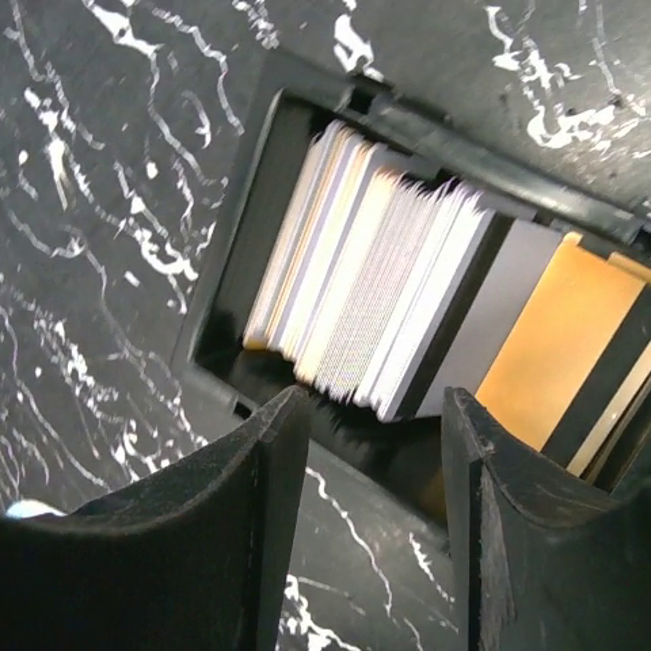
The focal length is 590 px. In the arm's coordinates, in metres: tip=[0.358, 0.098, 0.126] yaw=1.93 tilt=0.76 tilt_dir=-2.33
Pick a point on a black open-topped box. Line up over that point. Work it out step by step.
Black open-topped box: at (307, 98)
Where the gripper would land: (451, 344)
Gap right in the picture ≈ -0.037 m
Gap up in the picture ≈ 0.081 m
Picture right, in the arm's axes = (cos(yaw), sin(yaw)) = (cos(1.93), sin(1.93)) = (-0.352, 0.936)
Picture up, in the arm's axes = (-sin(yaw), cos(yaw)) = (-0.936, -0.352)
Move = gap right × picture right + gap up × picture up = -0.037 × (-0.352, 0.936) + 0.081 × (-0.936, -0.352) = (-0.063, -0.063) m
Goal = tip + move = (0.358, 0.098) + (-0.063, -0.063) = (0.295, 0.035) m
Length of the move = √((-0.063)² + (-0.063)²) = 0.089 m
Lined up to begin with (within 0.02 m)? 0.089 ≥ 0.02, so no
